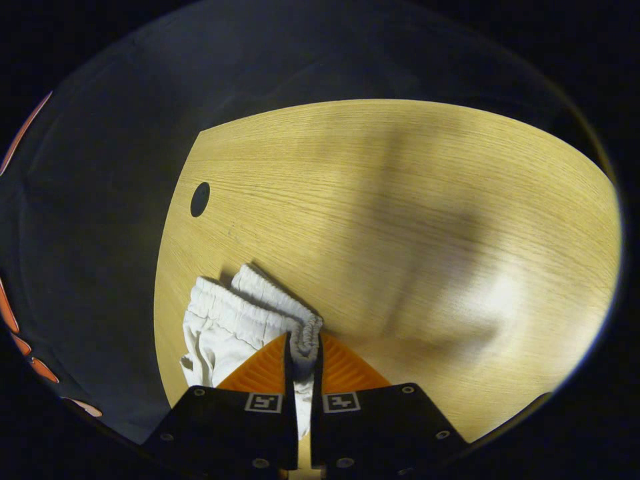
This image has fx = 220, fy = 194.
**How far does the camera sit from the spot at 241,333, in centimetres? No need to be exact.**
About 15 centimetres

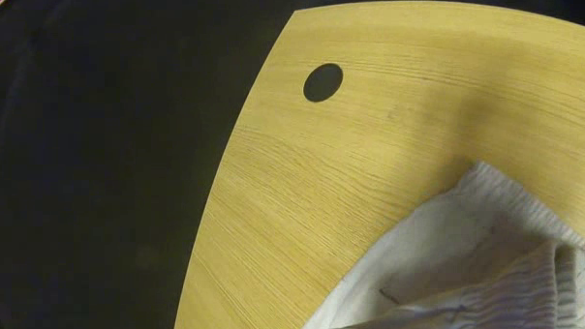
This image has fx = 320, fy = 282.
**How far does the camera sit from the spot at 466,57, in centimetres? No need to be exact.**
About 23 centimetres

